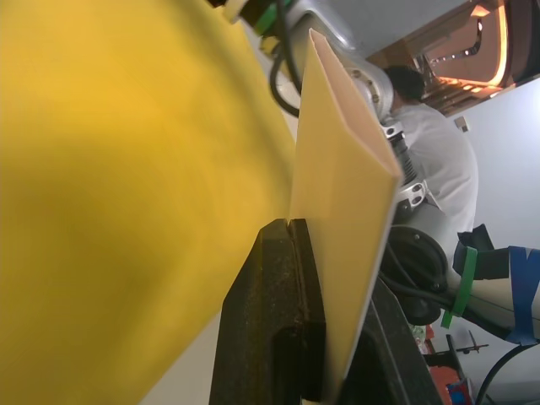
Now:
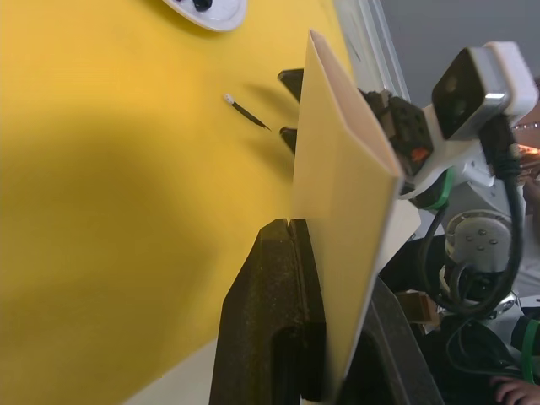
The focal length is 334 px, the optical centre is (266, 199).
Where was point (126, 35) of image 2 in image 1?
out of view
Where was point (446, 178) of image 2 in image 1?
hidden
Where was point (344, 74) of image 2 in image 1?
on the gripper
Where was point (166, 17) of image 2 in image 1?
out of view
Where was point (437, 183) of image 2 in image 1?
hidden
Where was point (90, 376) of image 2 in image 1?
out of view
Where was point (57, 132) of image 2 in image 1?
out of view
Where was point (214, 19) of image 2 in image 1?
out of view
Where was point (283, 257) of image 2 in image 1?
on the gripper
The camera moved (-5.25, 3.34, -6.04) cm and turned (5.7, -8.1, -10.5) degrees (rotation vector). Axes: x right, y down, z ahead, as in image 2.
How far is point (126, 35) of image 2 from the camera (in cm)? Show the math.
Match in image 1: out of view, so can't triangulate
Depth ≈ 14.3 cm
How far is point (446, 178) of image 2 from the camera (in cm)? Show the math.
Match in image 1: hidden, so can't triangulate
Depth ≈ 23.7 cm
